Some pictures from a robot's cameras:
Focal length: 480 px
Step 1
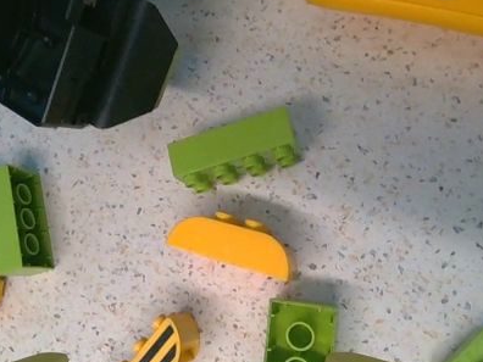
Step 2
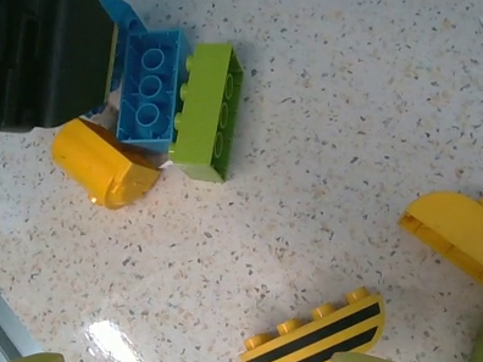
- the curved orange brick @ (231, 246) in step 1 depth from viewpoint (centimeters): 23
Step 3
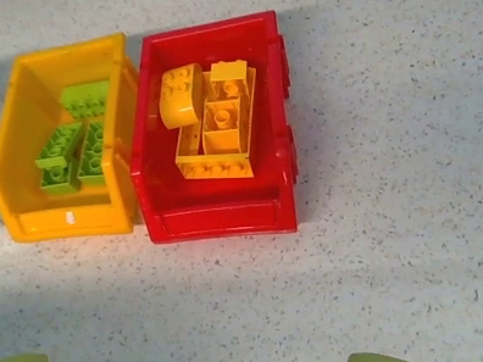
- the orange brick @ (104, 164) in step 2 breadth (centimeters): 3
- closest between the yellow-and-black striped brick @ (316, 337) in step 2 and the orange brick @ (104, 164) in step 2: yellow-and-black striped brick
